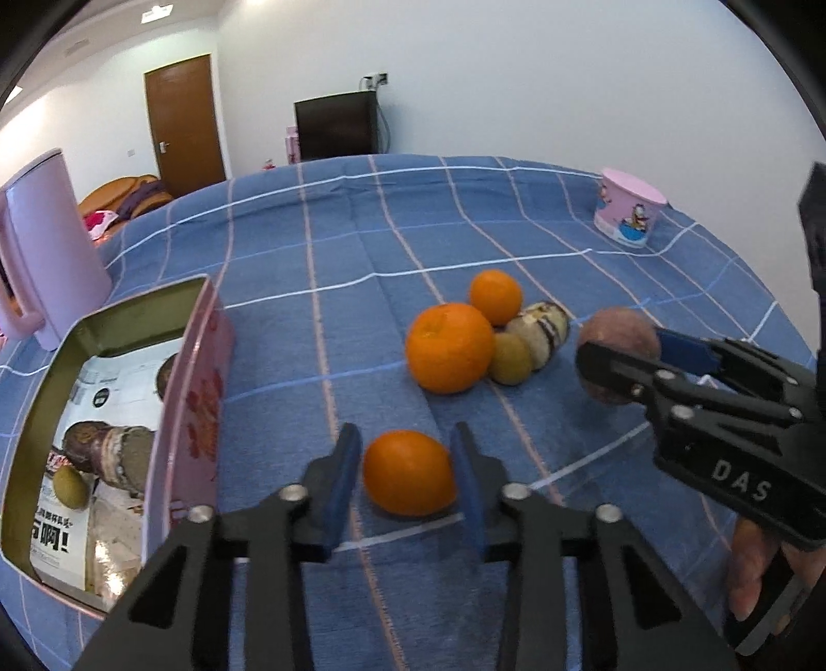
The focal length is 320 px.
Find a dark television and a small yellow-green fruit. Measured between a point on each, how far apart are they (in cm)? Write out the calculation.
Dark television: at (334, 124), depth ≈ 137.3 cm
Small yellow-green fruit: at (511, 366), depth ≈ 15.9 cm
Gap across the image ≈ 133.9 cm
Depth gap = 137.3 - 15.9 = 121.4 cm
Distance = √(gap across the image² + depth gap²) = √(133.9² + 121.4²) = 180.7 cm
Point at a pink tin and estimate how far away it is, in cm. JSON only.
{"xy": [629, 206], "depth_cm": 29.1}
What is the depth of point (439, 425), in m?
0.151
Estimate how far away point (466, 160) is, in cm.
35.4
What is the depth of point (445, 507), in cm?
11.2
